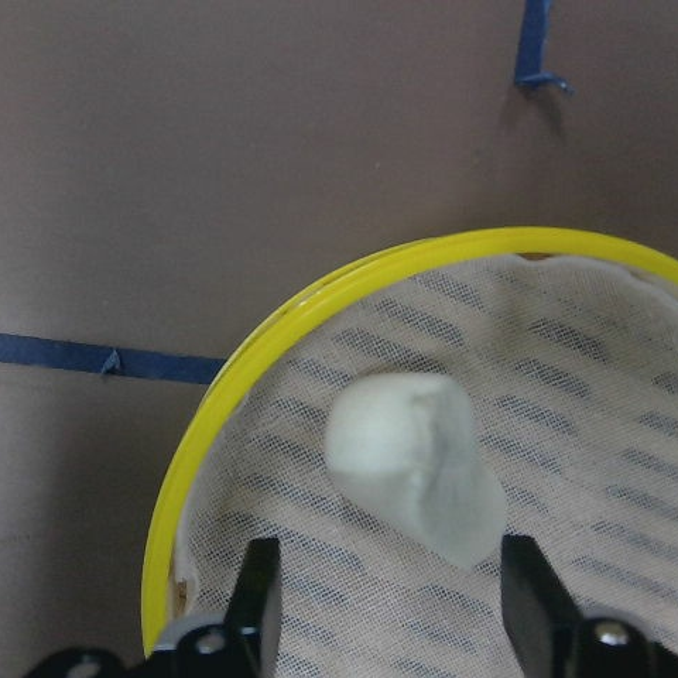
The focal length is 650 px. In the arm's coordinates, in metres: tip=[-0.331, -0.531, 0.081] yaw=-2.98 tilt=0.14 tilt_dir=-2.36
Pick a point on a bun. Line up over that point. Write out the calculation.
Bun: pixel (414, 466)
Going straight down, the gripper lands at: (357, 508)
Gap right in the image ≈ 0.018 m
Gap up in the image ≈ 0.015 m
Image right, in the arm's axes = (cos(yaw), sin(yaw)) = (cos(-2.98), sin(-2.98)) = (-0.987, -0.161)
Image up, in the arm's axes = (-sin(yaw), cos(yaw)) = (0.161, -0.987)
Move = gap right * image right + gap up * image up = 0.018 * (-0.987, -0.161) + 0.015 * (0.161, -0.987) = (-0.015, -0.018) m
New position = tip + move = (-0.331, -0.531) + (-0.015, -0.018) = (-0.346, -0.549) m
Length of the move = sqrt((-0.015)^2 + (-0.018)^2) = 0.023 m
Already lined up (within 0.02 m)? 0.023 >= 0.02, so no
